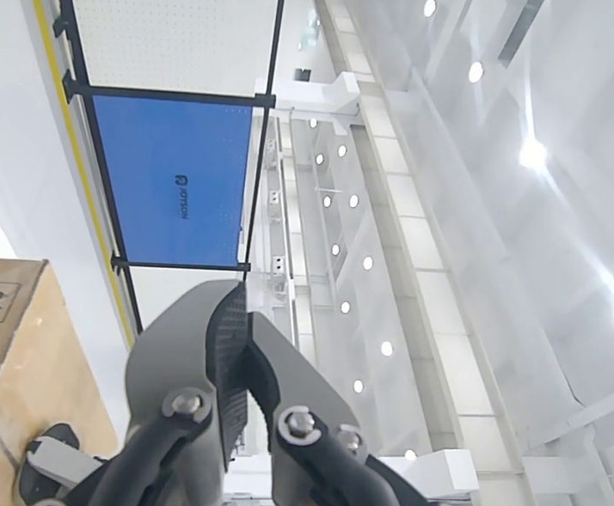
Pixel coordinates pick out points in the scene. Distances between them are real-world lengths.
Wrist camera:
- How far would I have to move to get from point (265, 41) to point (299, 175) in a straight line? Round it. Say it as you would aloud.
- six hundred sixteen centimetres
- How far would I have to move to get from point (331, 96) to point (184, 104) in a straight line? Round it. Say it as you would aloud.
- five hundred centimetres
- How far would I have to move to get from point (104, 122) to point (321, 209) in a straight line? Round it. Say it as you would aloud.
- five hundred ninety-eight centimetres
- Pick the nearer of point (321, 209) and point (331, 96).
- point (331, 96)
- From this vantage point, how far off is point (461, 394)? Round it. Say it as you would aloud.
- four hundred ninety-seven centimetres
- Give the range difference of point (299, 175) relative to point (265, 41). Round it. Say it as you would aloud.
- six hundred fifteen centimetres
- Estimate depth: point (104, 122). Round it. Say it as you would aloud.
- two hundred forty centimetres
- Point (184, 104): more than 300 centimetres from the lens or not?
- no
